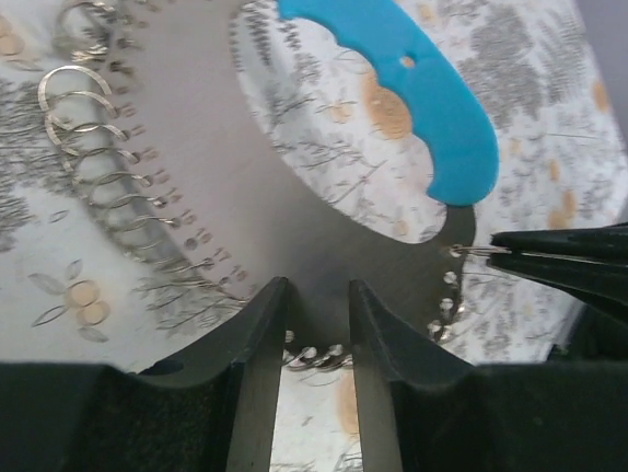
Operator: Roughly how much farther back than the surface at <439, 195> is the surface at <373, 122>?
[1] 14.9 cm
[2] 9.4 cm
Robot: 2
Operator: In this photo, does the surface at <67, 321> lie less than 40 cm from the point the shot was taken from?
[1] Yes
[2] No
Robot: 1
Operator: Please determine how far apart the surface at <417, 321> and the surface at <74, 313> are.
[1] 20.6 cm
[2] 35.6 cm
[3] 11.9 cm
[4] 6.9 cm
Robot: 3
